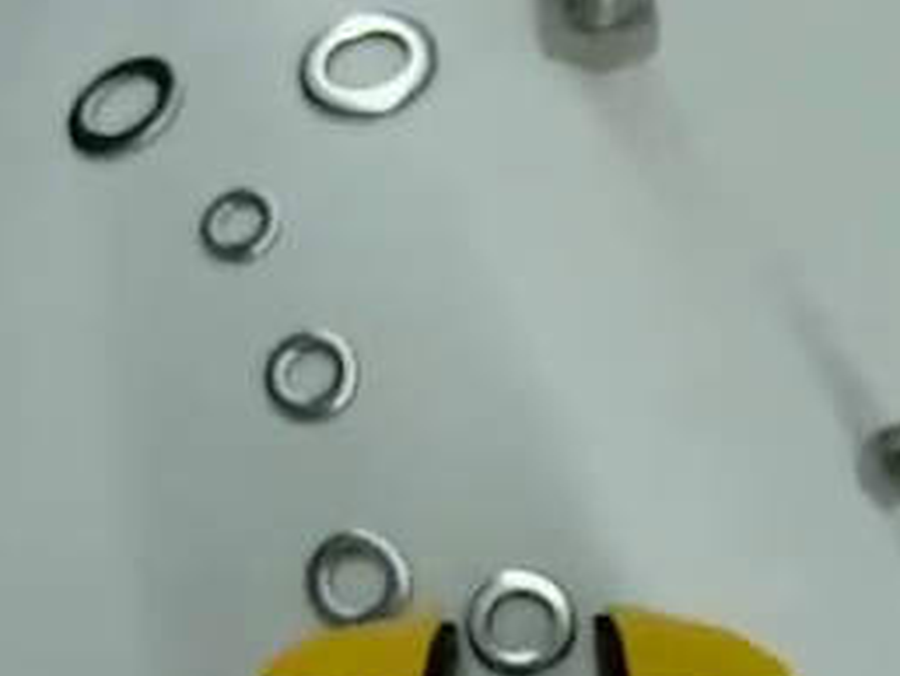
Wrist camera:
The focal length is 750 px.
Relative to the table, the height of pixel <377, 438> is 0.0 inches.
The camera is 5.3 inches above the table.
